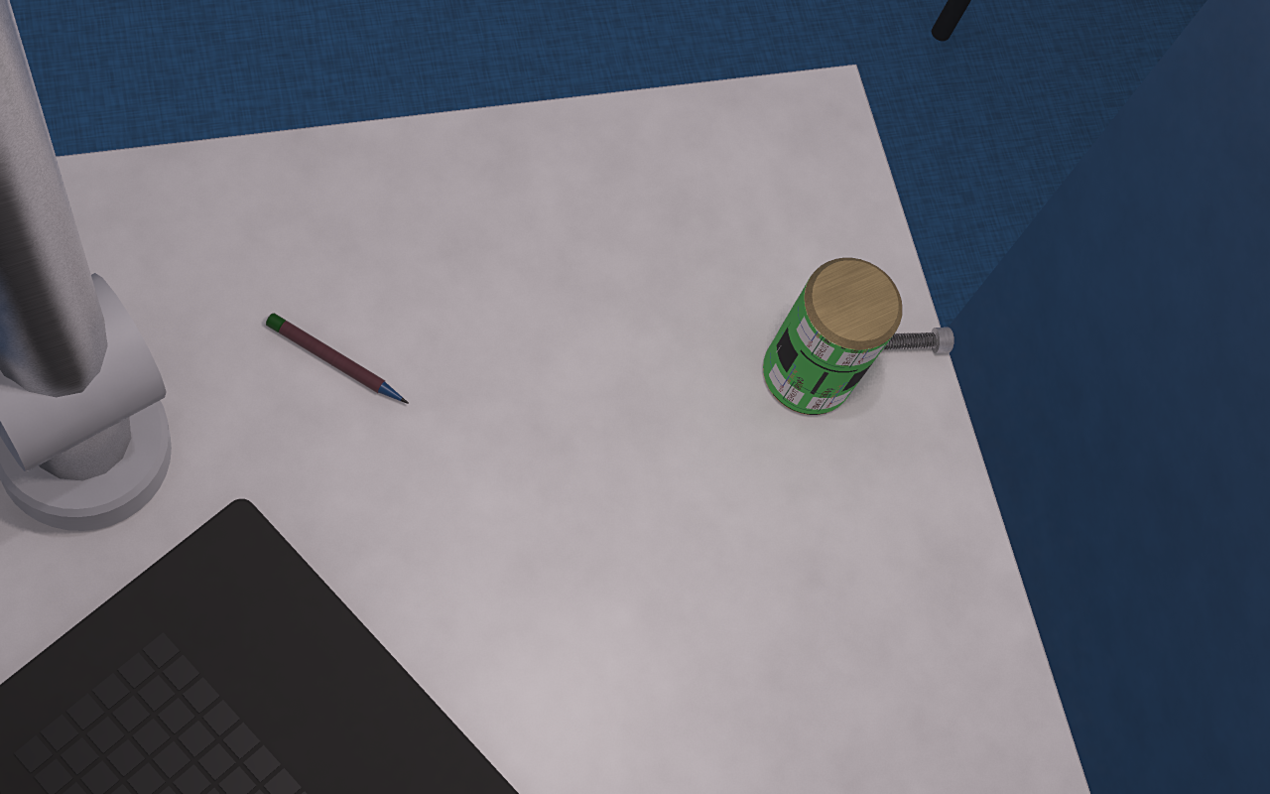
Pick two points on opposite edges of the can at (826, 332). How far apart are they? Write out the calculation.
Actual size ≈ 6.4 cm
Opposite edges: (792, 307), (870, 365)
Size in the image = √((870 - 792)² + (365 - 307)²) = 97 px
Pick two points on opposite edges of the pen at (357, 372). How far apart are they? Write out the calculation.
Actual size ≈ 11.1 cm
Opposite edges: (267, 317), (408, 403)
Size in the image = √((408 - 267)² + (403 - 317)²) = 165 px
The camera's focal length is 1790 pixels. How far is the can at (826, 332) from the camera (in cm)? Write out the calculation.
Distance from the camera = focal length × actual size / size in the image = 1790 × 6.4 / 97 = 118.1 cm
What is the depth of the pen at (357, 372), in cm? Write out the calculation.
Distance from the camera = focal length × actual size / size in the image = 1790 × 11.1 / 165 = 120.4 cm
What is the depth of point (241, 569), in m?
1.135
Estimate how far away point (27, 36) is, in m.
2.288
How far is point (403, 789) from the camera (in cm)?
110.0
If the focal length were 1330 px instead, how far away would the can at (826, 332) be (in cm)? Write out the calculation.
Distance from the camera = focal length × actual size / size in the image = 1330 × 6.4 / 97 = 87.8 cm
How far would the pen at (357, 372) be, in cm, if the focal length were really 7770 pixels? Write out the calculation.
Distance from the camera = focal length × actual size / size in the image = 7770 × 11.1 / 165 = 522.7 cm
